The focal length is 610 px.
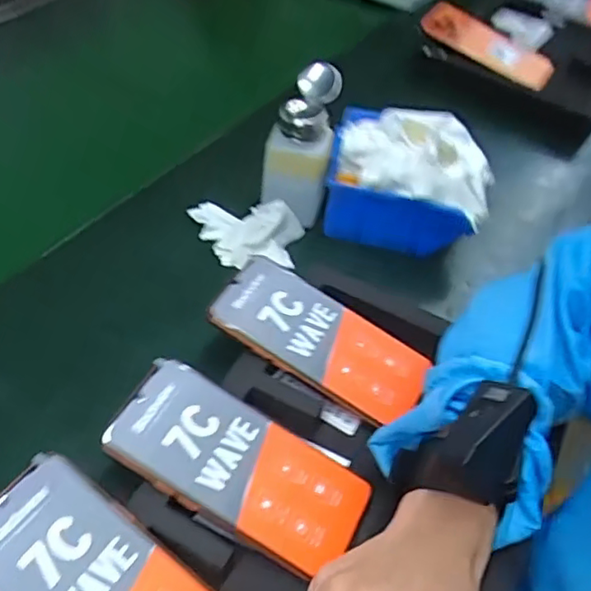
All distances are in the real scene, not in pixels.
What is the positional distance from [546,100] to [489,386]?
47.9cm

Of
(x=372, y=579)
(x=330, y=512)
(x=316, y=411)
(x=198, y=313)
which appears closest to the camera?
(x=372, y=579)

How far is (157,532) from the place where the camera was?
1.114 ft

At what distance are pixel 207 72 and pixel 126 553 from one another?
116.7 centimetres

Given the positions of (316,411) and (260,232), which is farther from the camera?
(260,232)

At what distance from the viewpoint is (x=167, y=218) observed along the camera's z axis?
554 millimetres

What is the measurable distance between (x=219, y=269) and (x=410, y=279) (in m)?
0.169

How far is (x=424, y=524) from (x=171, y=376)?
178mm

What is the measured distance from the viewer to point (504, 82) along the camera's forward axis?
70.3 cm

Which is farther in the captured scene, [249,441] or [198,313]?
[198,313]

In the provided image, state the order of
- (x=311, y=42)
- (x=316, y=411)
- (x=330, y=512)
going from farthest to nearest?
1. (x=311, y=42)
2. (x=316, y=411)
3. (x=330, y=512)

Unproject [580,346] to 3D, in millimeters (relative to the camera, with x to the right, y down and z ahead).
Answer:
(167, 31, 365)

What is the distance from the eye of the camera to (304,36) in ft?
3.524

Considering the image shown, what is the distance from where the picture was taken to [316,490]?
37.3 centimetres

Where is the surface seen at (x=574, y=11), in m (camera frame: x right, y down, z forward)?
(0.345, -0.351, 0.801)

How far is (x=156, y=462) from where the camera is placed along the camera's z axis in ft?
1.159

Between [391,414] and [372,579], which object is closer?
[372,579]

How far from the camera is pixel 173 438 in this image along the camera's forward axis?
1.195 ft

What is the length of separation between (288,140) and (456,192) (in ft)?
0.465

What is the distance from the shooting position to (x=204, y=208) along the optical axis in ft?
1.834

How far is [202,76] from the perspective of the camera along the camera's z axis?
4.352 feet

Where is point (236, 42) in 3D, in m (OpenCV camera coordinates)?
(-0.112, -0.475, 1.169)

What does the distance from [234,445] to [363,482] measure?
3.37 inches
